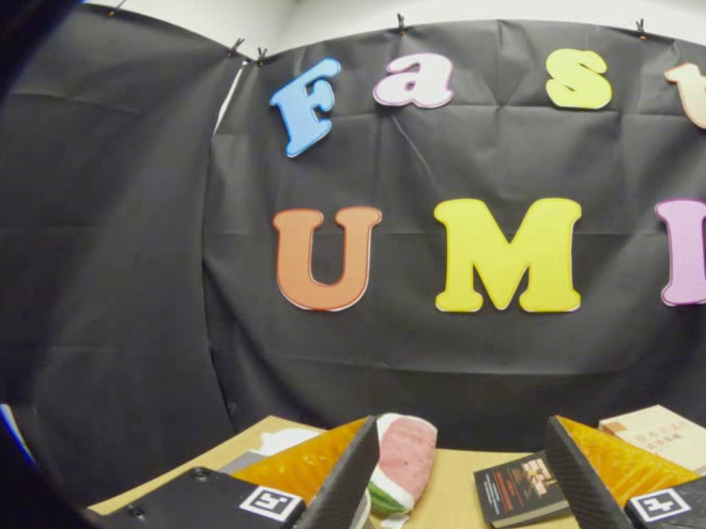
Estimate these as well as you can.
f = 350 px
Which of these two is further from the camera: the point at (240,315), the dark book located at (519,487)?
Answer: It's the point at (240,315).
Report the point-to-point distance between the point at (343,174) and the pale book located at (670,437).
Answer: Straight line: 1041 mm.
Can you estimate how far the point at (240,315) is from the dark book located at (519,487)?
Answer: Estimated: 881 mm.
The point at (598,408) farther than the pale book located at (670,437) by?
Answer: Roughly 301 mm.
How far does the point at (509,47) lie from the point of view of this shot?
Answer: That's 738 mm.
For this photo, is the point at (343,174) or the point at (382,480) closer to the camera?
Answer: The point at (382,480) is nearer the lens.
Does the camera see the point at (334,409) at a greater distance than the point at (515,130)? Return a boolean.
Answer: True
